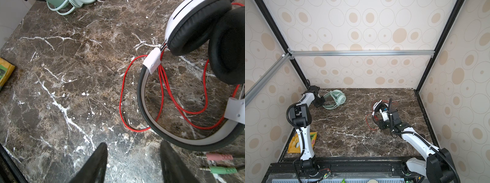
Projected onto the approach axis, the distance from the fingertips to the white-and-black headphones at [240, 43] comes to 0.082 meters.
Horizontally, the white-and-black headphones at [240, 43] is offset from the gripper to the right.
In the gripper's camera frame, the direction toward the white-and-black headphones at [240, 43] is up.
